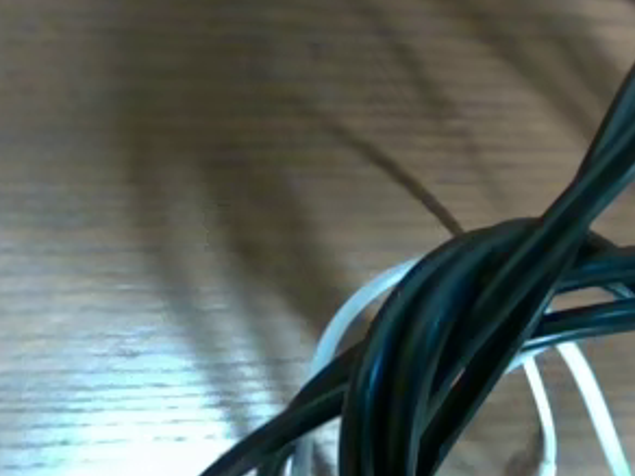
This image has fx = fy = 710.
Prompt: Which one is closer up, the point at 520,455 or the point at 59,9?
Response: The point at 59,9.

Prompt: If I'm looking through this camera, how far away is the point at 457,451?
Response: 18.2 cm.

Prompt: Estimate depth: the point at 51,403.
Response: 16.4 cm.

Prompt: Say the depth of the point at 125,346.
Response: 16.6 cm.

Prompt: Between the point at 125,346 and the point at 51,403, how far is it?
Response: 2.1 cm.

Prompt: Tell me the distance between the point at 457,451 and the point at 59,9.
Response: 14.1 cm.

